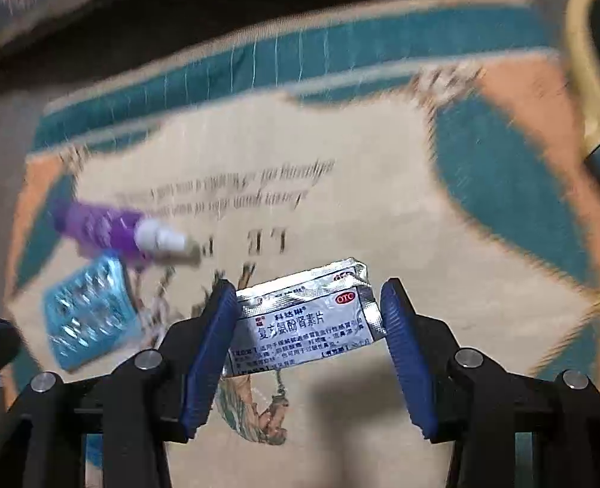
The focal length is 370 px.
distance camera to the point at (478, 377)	6.9 centimetres
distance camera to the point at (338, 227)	21.3 centimetres
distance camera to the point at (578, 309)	15.7 centimetres
